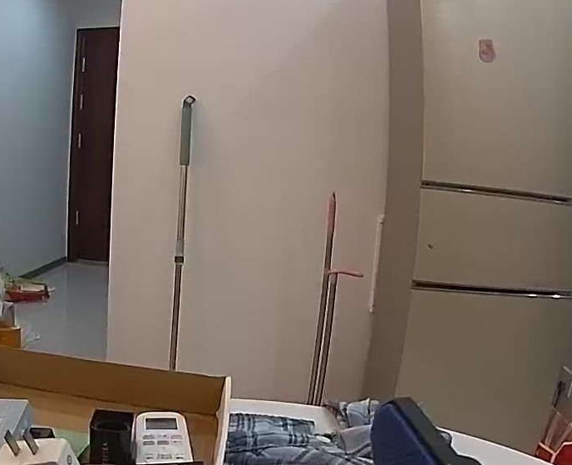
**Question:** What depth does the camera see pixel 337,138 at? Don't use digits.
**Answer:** six feet

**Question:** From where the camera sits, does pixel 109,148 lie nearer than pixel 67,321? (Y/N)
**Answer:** N

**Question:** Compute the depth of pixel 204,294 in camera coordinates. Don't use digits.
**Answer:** six feet

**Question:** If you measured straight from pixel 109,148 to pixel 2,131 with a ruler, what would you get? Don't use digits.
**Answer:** four feet

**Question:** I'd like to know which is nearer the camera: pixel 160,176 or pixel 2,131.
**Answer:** pixel 160,176

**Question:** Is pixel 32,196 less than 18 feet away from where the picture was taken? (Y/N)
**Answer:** Y

